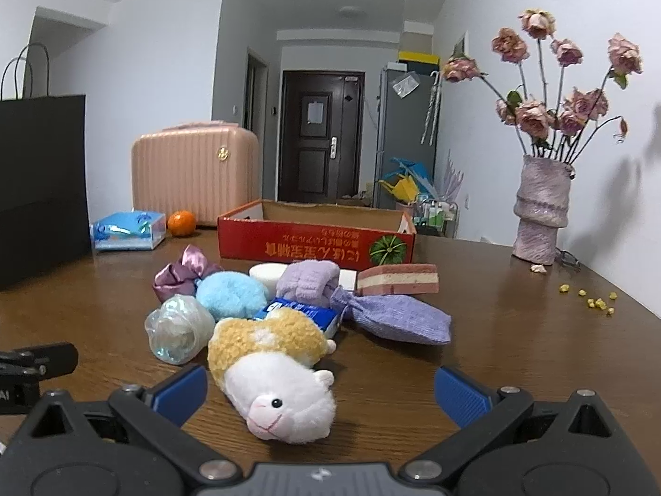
Q: If a hand at the photo's centre reaches for the blue fluffy ball, does it go left or right?
A: Left
Q: In photo terms, if a rope tied to the shiny purple satin scrunchie is pulled leftwards, does the shiny purple satin scrunchie move toward the centre or away from the centre?
A: Away from the centre
Q: If the photo were rotated 180 degrees, which side would the blue fluffy ball end up on, left or right?
A: Right
